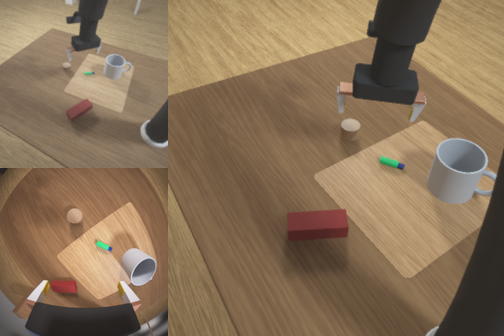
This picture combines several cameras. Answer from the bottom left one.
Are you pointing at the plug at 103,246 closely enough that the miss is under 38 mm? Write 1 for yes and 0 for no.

0

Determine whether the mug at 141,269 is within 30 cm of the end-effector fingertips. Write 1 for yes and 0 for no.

1

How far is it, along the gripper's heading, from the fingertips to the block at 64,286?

10.9 cm

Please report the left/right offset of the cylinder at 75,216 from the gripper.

Left 2.3 cm

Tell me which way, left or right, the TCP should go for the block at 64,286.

Left

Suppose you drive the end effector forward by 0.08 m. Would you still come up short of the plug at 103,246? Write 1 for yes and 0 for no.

1

